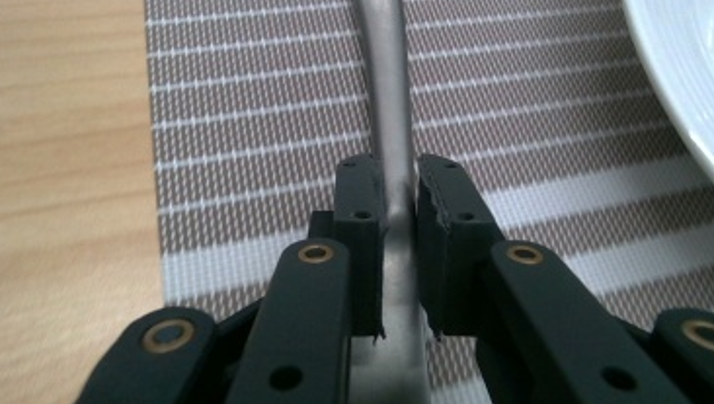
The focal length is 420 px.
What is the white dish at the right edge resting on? a striped woven placemat
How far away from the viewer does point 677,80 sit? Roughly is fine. 95 mm
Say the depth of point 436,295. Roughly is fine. 83 mm
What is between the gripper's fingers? a silver metal utensil handle
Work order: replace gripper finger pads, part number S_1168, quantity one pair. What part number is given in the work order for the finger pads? The part number given is S_1168.
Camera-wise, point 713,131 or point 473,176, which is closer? point 713,131
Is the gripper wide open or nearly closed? nearly closed
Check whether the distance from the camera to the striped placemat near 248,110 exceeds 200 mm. no
